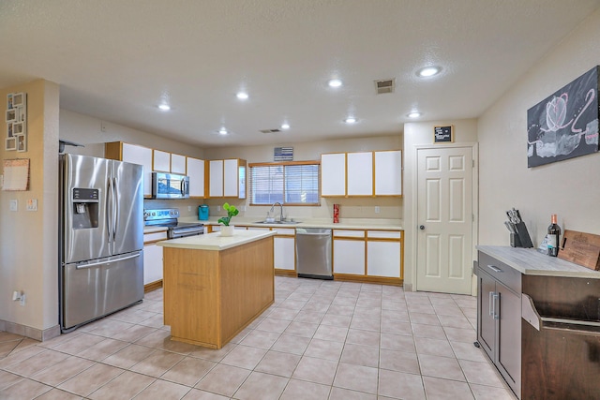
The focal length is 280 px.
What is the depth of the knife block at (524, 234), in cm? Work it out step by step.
Opposite edges: (516, 222), (525, 248)
Physical size: about 22.4 cm
Size in the image = sqrt((525 - 516)^2 + (248 - 222)^2) = 28 px
Depth = focal length * physical size / size in the image = 280 * 22.4 / 28 = 224.0 cm
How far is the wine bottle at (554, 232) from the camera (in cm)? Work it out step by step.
Opposite edges: (556, 214), (551, 256)
Physical size: about 29.2 cm
Size in the image = sqrt((556 - 551)^2 + (256 - 214)^2) = 42 px
Depth = focal length * physical size / size in the image = 280 * 29.2 / 42 = 194.7 cm
